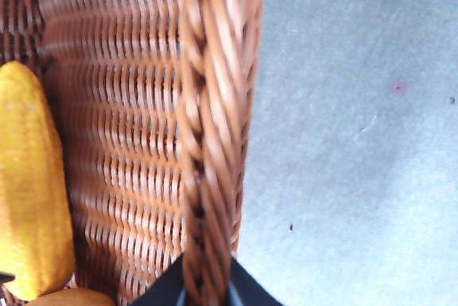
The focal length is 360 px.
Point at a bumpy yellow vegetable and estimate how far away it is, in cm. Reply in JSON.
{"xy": [21, 143], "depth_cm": 19.3}
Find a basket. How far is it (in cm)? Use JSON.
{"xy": [148, 79], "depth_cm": 17.4}
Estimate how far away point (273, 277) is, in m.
0.320
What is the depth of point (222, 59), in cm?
8.8
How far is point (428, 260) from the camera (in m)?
0.280
